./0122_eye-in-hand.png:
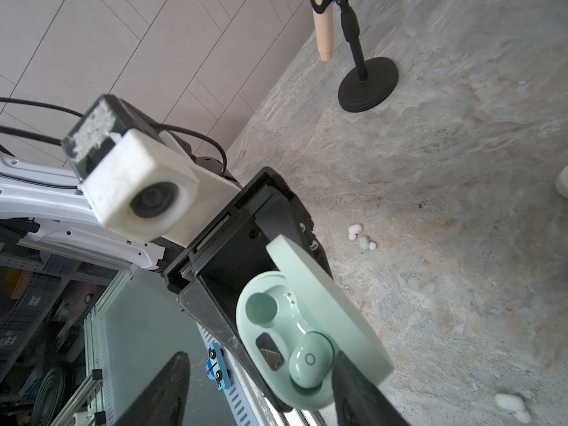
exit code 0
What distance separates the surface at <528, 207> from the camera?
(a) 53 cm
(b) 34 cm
b
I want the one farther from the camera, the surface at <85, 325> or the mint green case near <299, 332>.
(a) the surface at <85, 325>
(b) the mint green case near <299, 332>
a
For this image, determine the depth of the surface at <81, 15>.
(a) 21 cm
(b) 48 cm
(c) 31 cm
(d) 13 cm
b
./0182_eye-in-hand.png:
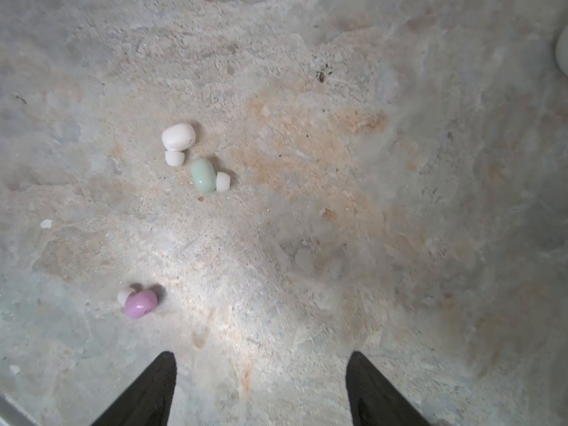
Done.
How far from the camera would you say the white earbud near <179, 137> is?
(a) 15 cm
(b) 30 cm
a
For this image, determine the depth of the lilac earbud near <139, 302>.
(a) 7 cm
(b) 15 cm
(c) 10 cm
b
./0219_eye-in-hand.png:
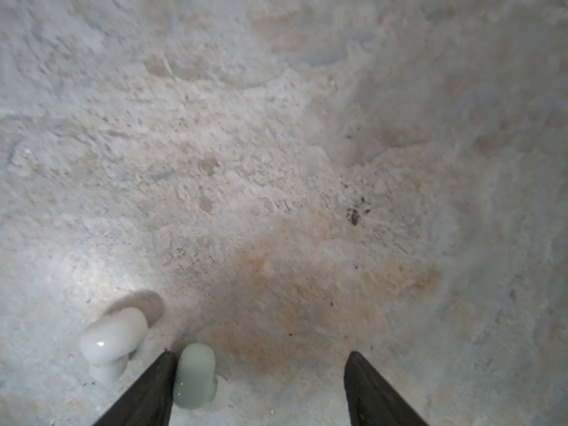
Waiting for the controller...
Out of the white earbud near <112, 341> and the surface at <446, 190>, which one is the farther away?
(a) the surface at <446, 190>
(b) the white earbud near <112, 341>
a
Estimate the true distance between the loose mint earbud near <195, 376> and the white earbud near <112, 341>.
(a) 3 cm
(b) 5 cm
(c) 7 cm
a
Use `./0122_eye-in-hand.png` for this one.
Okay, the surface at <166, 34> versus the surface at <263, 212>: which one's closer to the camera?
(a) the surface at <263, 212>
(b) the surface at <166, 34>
a
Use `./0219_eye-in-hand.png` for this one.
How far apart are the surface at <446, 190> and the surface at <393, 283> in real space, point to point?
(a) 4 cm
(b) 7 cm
a
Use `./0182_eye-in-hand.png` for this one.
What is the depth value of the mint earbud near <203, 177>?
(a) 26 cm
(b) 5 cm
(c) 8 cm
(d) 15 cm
d
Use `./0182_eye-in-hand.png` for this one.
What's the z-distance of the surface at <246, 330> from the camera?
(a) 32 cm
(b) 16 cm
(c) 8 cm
b
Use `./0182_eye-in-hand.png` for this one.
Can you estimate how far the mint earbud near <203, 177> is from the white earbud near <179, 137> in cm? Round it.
3 cm
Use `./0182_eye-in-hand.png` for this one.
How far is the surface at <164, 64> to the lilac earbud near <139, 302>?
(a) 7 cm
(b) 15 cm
b
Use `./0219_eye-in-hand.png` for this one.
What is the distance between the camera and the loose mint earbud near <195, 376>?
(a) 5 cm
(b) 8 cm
b
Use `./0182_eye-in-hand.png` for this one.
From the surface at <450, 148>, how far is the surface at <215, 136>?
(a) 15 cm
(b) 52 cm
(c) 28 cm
a
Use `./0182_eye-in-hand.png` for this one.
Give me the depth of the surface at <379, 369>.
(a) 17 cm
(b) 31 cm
a
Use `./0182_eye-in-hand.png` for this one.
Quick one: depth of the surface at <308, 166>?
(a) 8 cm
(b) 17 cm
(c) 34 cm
b
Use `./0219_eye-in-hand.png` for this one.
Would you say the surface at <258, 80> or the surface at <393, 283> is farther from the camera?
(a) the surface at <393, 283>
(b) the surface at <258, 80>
a
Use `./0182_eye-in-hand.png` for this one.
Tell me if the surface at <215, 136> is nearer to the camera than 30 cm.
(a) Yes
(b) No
a
